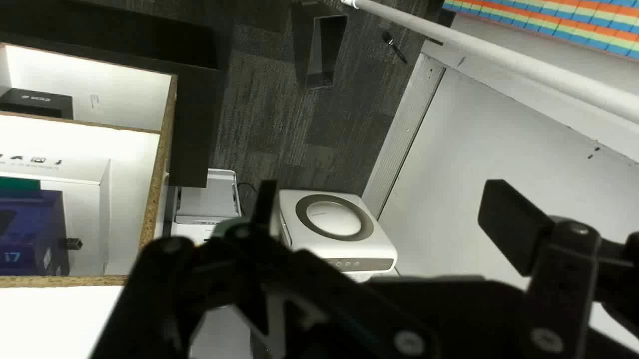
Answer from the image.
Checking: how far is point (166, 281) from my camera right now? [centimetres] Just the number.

9.0

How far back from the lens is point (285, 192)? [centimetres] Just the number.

157.4

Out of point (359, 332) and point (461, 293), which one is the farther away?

point (461, 293)

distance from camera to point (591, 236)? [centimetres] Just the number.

11.6

